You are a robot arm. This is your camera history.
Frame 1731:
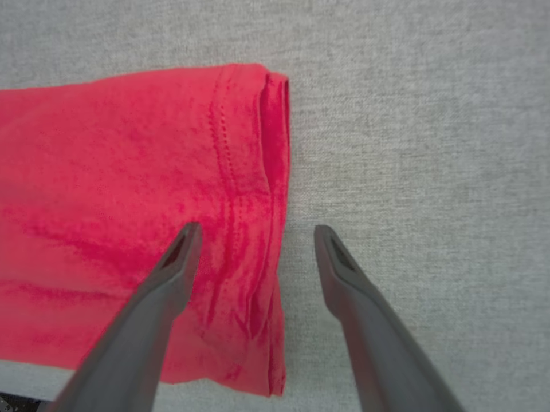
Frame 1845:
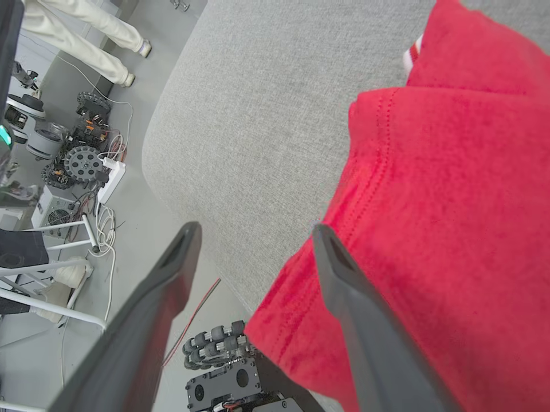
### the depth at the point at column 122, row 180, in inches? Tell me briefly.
Close to 65.2 inches.

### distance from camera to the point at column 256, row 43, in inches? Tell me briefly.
Looks like 10.4 inches.

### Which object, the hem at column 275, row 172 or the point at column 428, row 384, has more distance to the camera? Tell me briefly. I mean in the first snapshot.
I think the hem at column 275, row 172.

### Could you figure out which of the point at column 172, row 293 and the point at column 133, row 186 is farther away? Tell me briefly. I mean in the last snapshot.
The more distant is the point at column 133, row 186.

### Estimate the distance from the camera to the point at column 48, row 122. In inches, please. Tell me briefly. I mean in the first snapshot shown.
Close to 4.3 inches.

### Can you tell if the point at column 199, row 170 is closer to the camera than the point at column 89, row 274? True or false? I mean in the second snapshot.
true

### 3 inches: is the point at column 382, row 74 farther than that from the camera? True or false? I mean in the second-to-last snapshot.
true

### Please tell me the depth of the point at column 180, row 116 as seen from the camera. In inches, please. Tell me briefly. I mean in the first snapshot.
It's roughly 3.9 inches from the lens.

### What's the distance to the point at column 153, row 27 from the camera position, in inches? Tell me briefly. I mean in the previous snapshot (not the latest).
About 4.7 inches from the camera.

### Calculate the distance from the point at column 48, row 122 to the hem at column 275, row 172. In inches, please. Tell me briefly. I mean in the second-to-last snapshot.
roughly 3.9 inches

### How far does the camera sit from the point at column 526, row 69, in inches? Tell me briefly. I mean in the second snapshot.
The depth is 4.4 inches.

